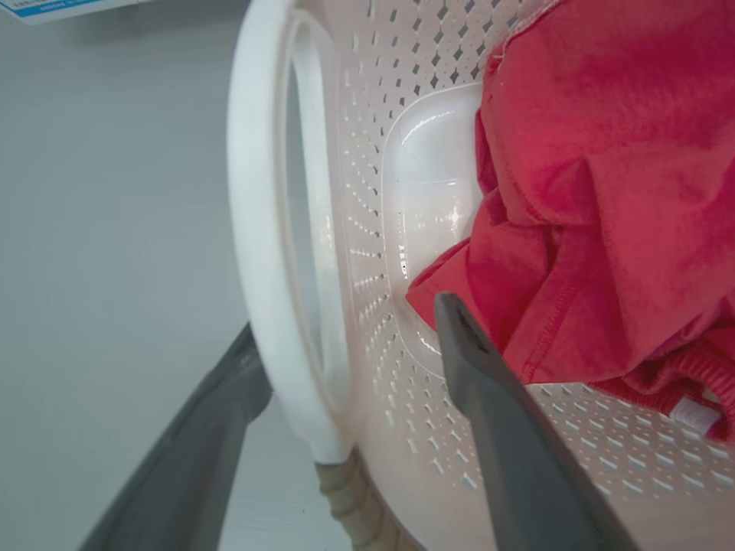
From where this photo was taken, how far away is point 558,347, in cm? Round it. 16 centimetres.
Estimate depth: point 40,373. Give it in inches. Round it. 10 inches.
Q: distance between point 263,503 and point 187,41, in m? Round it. 0.31 metres.
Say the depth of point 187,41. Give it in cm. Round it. 25 centimetres.
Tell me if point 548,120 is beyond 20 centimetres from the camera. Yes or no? No.
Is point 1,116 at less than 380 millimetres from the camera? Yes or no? Yes.
